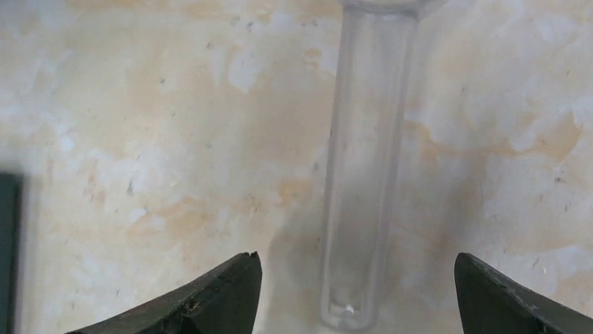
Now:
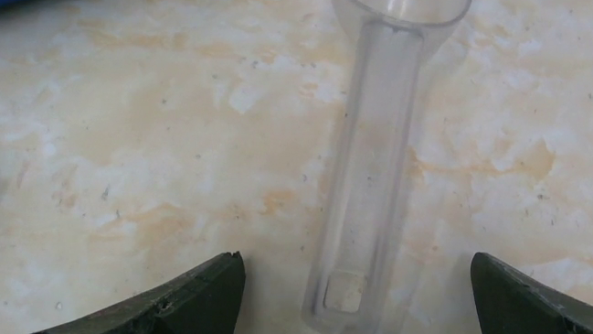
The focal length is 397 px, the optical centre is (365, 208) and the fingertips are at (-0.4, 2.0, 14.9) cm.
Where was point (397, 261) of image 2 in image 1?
[408, 250]
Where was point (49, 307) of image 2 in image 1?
[112, 295]
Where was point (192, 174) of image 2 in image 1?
[206, 165]
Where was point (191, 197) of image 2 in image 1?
[209, 189]
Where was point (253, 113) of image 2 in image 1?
[256, 92]
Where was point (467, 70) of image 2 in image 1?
[492, 19]
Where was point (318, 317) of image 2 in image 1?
[325, 314]
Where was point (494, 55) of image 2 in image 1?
out of view
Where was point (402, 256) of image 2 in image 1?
[413, 246]
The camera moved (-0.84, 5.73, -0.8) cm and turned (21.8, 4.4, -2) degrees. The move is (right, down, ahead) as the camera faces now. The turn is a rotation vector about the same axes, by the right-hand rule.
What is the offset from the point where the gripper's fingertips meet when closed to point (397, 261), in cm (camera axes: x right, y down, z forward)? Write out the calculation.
Same point in image 1: (408, 250)
Lens distortion: small
Corrected for the turn = (408, 250) rotated by (-21.8, -4.4, 2) degrees = (376, 418)
Parallax in y = 418 - 261 = 157 px
Pixels from centre = 418 - 208 = 210 px
Depth = (focal length · move down - pixels from centre · move ahead) / parallax = (397 · 5.73 - 210 · (-0.8)) / 157 = (2274.81 - (-168)) / 157 = 2442.81 / 157 = 15.6 cm
Right of the camera = (x - centre x) · depth / focal length = (397 - 365) · 15.6 / 397 = 1.3 cm
Down from the camera = (y - centre y) · depth / focal length = (261 - 208) · 15.6 / 397 = 2.1 cm
Offset = (right, down, depth) - fingertips = (1.3, 2.1, 15.6) - (-0.4, 2.0, 14.9) = (1.7, 0.1, 0.7) cm
Between the fingers? yes
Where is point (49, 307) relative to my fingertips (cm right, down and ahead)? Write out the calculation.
Same point in image 1: (112, 295)
Lens distortion: small
Corrected for the turn = (112, 295) rotated by (-21.8, -4.4, 2) degrees = (8, 477)
Parallax in y = 477 - 307 = 170 px
Pixels from centre = 477 - 208 = 269 px
Depth = (focal length · move down - pixels from centre · move ahead) / parallax = (397 · 5.73 - 269 · (-0.8)) / 170 = (2274.81 - (-215.2)) / 170 = 2490.01 / 170 = 14.6 cm
Right of the camera ≈ -11.8 cm
Down from the camera ≈ 3.7 cm
Offset = (right, down, depth) - fingertips = (-11.8, 3.7, 14.6) - (-0.4, 2.0, 14.9) = (-11.4, 1.7, -0.3) cm
Between the fingers? no
